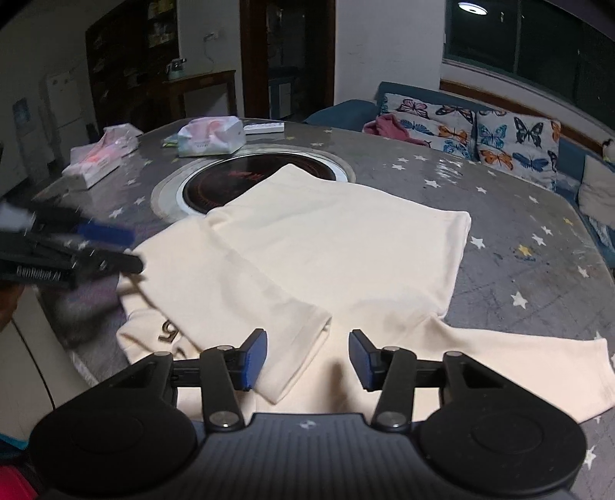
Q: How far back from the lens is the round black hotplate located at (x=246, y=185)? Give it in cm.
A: Its depth is about 41.1 cm.
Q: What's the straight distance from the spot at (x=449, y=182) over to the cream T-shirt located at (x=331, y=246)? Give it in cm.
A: About 29.1 cm, straight-line.
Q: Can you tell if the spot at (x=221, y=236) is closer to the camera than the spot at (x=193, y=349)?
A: no
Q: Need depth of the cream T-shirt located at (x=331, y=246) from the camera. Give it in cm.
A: The depth is 28.2 cm.
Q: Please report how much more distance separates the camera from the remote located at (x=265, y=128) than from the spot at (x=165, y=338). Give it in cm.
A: 41.7 cm more distance.
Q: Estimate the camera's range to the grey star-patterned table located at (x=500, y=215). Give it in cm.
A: Somewhere near 35.4 cm.
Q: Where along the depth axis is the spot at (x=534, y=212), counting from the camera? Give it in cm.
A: The camera is 37.3 cm from the spot at (x=534, y=212).
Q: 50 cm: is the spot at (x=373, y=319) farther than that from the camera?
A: no
